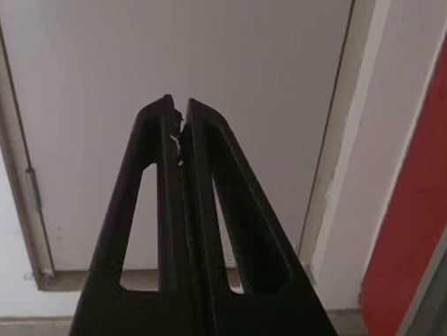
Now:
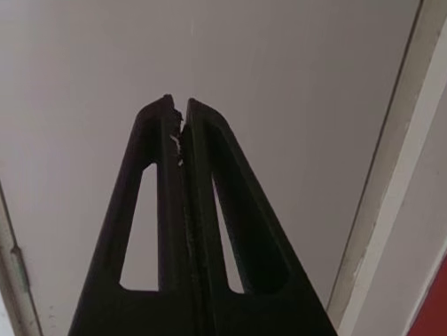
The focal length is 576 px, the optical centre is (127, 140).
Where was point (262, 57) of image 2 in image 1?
out of view
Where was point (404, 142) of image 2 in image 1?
[360, 68]
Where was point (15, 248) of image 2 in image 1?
[29, 168]
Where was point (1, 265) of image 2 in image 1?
[17, 184]
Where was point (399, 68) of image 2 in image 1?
[352, 0]
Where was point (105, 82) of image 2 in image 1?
[107, 12]
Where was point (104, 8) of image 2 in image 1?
out of view
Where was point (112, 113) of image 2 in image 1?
[113, 40]
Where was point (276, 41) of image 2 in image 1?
out of view
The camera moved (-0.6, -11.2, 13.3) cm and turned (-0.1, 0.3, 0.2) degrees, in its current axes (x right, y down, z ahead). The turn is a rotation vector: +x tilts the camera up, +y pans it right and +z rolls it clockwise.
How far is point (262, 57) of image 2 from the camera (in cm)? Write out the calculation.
Match in image 1: out of view, so can't triangulate
Estimated depth ~ 64.2 cm
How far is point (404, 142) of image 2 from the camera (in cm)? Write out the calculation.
Match in image 1: (360, 68)
Lens distortion: small
Corrected for the turn = (360, 68) rotated by (0.1, -0.3, -0.2) degrees = (356, 66)
Parallax in y = 66 - 142 = -76 px
Pixels from centre = 66 - 140 = -74 px
Depth = (focal length * move down - pixels from centre * move ahead) / parallax = (576 * (-11.2) - (-74) * 13.3) / (-76) = (-6451.2 - (-984.2)) / (-76) = -5467 / (-76) = 71.9 cm
